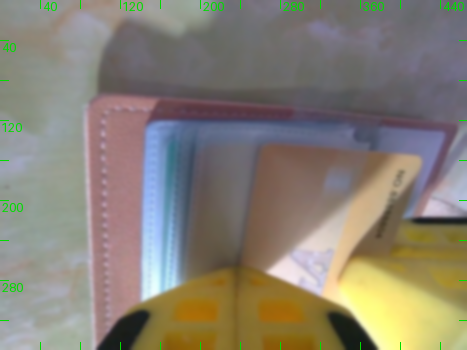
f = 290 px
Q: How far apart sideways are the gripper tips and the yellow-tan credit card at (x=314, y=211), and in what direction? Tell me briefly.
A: Just about 0.025 m right.
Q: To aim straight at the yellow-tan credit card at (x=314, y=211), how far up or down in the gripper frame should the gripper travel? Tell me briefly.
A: 0.017 m up in the wrist view.
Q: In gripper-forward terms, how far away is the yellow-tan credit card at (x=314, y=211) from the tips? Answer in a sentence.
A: That'd be 0.007 m.
